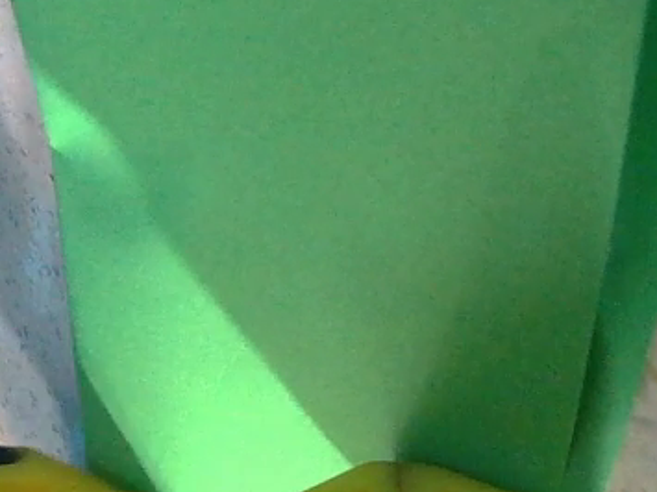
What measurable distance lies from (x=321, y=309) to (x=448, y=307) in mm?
21

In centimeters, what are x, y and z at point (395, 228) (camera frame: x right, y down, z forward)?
(0.7, -0.2, 8.0)

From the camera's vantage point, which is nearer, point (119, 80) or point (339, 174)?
point (339, 174)

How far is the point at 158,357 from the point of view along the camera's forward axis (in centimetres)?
12.9

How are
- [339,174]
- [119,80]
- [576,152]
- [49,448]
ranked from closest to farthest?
[576,152], [339,174], [119,80], [49,448]

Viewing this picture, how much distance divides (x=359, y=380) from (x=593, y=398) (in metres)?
0.032

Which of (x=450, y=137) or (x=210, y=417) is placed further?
(x=210, y=417)

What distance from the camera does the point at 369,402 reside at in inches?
3.63

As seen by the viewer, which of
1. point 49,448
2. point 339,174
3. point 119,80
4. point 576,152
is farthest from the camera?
point 49,448

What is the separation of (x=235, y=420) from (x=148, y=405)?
2.8 cm

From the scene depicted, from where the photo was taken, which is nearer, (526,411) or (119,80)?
(526,411)

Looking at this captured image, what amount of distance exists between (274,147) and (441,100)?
2.7cm

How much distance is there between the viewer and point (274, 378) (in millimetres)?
105

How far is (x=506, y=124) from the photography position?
0.066 metres

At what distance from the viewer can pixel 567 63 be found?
60 millimetres

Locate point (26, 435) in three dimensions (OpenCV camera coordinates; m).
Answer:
(-0.080, 0.050, 0.201)

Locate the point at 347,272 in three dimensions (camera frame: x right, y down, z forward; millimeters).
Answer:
(2, 3, 88)

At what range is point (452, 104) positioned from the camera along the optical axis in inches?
2.73

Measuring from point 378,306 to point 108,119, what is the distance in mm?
58

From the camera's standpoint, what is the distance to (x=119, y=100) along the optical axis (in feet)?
0.370

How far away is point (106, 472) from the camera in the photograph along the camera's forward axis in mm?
162

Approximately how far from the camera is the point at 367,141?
7.9 centimetres

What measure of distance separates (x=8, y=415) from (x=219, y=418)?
0.371 ft
